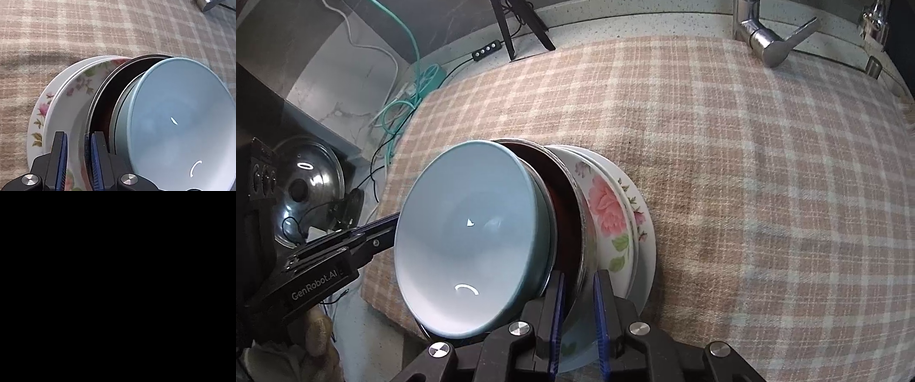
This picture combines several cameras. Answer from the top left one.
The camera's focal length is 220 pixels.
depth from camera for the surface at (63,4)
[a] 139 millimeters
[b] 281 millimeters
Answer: b
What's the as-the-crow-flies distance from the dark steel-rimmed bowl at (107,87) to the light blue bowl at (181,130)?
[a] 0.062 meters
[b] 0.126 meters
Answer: a
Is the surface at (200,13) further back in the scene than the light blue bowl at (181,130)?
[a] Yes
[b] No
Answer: a
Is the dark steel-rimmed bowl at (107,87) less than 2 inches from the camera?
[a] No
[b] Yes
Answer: a
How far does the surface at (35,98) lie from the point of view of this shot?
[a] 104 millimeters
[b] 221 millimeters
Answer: b
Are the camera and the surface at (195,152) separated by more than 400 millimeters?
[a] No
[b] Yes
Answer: a
